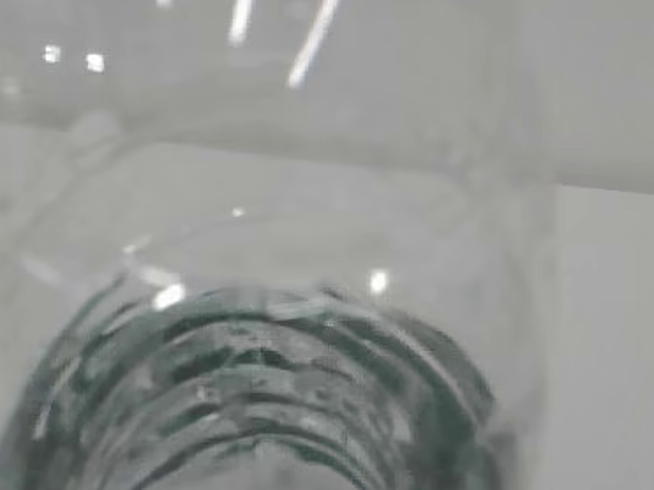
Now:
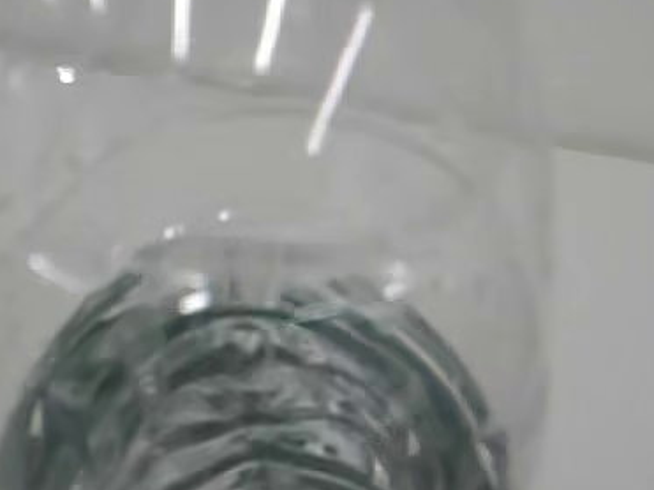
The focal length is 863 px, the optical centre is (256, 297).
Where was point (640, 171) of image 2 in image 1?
out of view
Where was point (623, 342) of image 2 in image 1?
out of view
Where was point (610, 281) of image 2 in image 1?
out of view
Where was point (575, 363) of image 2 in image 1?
out of view
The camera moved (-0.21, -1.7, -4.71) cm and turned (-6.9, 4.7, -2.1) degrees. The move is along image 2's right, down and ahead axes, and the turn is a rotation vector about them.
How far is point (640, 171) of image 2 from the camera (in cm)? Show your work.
In image 1: out of view, so can't triangulate
Estimated depth ≈ 48.1 cm
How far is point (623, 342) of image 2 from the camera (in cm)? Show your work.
In image 1: out of view, so can't triangulate
Estimated depth ≈ 37.8 cm
